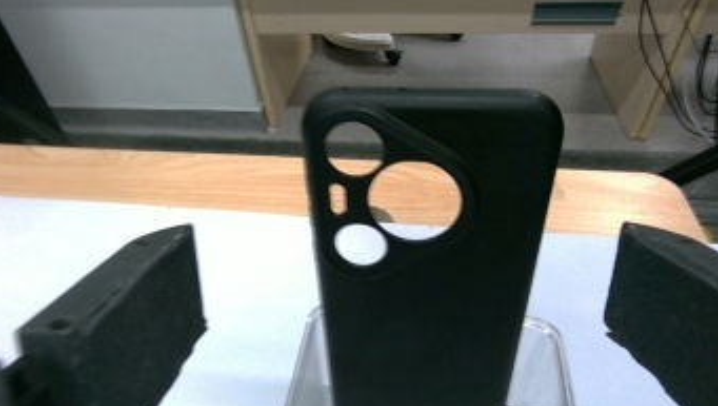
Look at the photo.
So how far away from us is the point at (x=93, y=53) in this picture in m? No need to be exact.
1.5 m
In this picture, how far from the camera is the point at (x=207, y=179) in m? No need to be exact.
0.4 m
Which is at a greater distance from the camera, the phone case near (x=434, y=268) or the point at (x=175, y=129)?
the point at (x=175, y=129)
